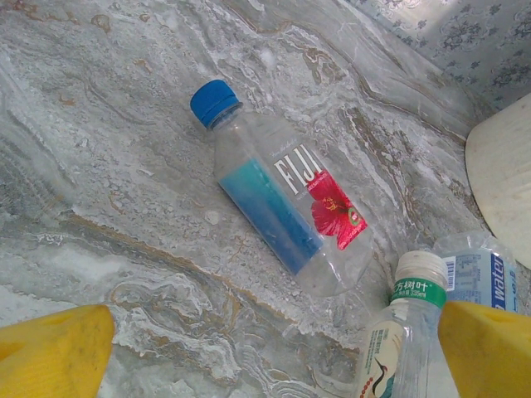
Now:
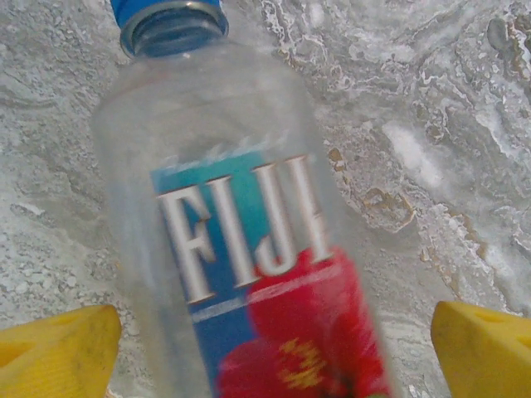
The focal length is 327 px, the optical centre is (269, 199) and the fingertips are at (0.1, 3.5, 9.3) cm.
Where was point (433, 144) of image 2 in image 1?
[323, 157]
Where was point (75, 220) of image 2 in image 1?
[170, 179]
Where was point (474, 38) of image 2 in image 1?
[333, 115]
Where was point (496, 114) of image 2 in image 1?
[346, 147]
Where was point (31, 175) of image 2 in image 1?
[145, 156]
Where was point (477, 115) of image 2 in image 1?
[339, 146]
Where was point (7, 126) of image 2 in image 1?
[132, 132]
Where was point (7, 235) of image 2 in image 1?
[135, 184]
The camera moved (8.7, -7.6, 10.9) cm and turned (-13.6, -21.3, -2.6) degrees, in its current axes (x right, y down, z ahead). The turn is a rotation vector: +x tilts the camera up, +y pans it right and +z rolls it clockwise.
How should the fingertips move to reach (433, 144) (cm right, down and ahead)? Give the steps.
In image 1: (323, 157)
Lens distortion: small
With the camera's turn undone = (323, 157) rotated by (13.6, 21.3, 2.6) degrees = (477, 66)
Parallax in y = 66 - 144 = -78 px
Pixels from centre = 66 - 199 = -133 px
Depth = (focal length × move down - pixels from centre × move ahead) / parallax = (327 × (-7.6) - (-133) × 10.9) / (-78) = (-2485.2 - (-1449.7)) / (-78) = -1035.5 / (-78) = 13.3 cm
Right of the camera = (x - centre x) × depth / focal length = (433 - 269) × 13.3 / 327 = 6.7 cm
Down from the camera = (y - centre y) × depth / focal length = (144 - 199) × 13.3 / 327 = -2.2 cm
From the fingertips = (right, down, depth) - fingertips = (6.7, -2.2, 13.3) - (0.1, 3.5, 9.3) = (6.6, -5.7, 4.0) cm
Between the fingers? no
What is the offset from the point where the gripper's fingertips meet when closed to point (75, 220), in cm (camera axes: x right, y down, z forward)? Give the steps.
In image 1: (170, 179)
Lens distortion: small
With the camera's turn undone = (170, 179) rotated by (13.6, 21.3, 2.6) degrees = (296, 98)
Parallax in x = 296 - 75 = 221 px
Pixels from centre = 296 - 269 = 27 px
Depth = (focal length × move right - pixels from centre × move ahead) / parallax = (327 × 8.7 - 27 × 10.9) / 221 = (2844.9 - 294.3) / 221 = 2550.6 / 221 = 11.5 cm
Right of the camera = (x - centre x) × depth / focal length = (75 - 269) × 11.5 / 327 = -6.8 cm
Down from the camera = (y - centre y) × depth / focal length = (220 - 199) × 11.5 / 327 = 0.7 cm
From the fingertips = (right, down, depth) - fingertips = (-6.8, 0.7, 11.5) - (0.1, 3.5, 9.3) = (-6.9, -2.8, 2.2) cm
Between the fingers? no
